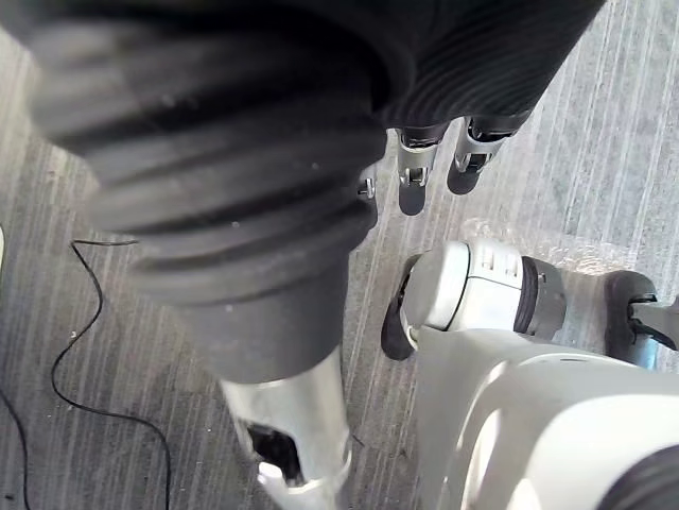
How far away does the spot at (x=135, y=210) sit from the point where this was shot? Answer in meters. Looks like 0.049 m.
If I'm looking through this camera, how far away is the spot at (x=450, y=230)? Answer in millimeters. About 589 mm from the camera.
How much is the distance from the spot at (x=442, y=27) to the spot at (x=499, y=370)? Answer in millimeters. Around 147 mm.
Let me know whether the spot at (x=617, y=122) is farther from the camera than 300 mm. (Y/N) Y
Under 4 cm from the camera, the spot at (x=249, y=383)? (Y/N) N
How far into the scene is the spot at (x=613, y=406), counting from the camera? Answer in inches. I'd say 4.0 in.
